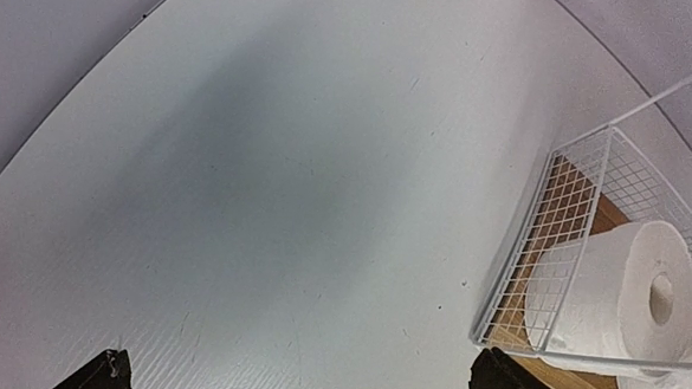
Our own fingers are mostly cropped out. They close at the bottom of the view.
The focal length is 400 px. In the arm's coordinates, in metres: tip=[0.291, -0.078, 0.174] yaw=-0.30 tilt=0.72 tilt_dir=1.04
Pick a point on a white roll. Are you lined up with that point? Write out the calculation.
White roll: at (627, 291)
Where the gripper would land, going straight down: (250, 314)
Offset right in the image: about 0.216 m
Offset up in the image: about 0.003 m
Image right, in the arm's axes = (cos(yaw), sin(yaw)) = (cos(-0.30), sin(-0.30)) = (0.955, -0.296)
Image up, in the arm's axes = (-sin(yaw), cos(yaw)) = (0.296, 0.955)
Move = offset right * image right + offset up * image up = 0.216 * (0.955, -0.296) + 0.003 * (0.296, 0.955) = (0.207, -0.061) m
Target = tip + move = (0.291, -0.078) + (0.207, -0.061) = (0.498, -0.139) m
Distance to move = sqrt(0.207^2 + (-0.061)^2) = 0.216 m
Lined up (within 0.02 m)? 0.216 >= 0.02, so no
